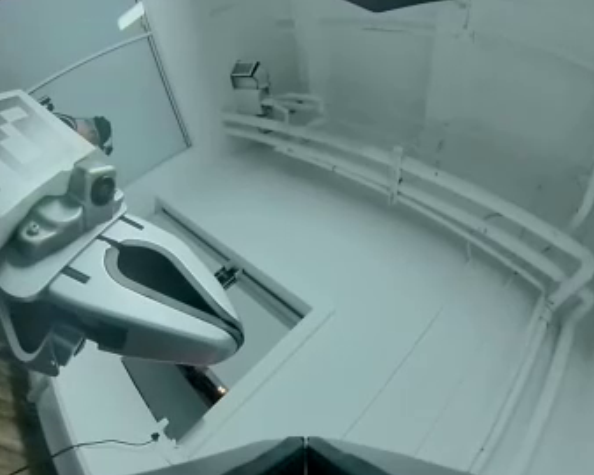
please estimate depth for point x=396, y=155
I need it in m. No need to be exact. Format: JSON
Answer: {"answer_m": 1.73}
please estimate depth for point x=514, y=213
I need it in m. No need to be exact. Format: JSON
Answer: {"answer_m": 1.33}
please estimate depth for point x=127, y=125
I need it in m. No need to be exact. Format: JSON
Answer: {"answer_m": 2.38}
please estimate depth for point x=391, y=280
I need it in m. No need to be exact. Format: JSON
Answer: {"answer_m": 1.63}
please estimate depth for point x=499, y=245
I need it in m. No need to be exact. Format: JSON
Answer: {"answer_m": 1.55}
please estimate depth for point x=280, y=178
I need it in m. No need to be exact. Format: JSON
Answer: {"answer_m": 2.62}
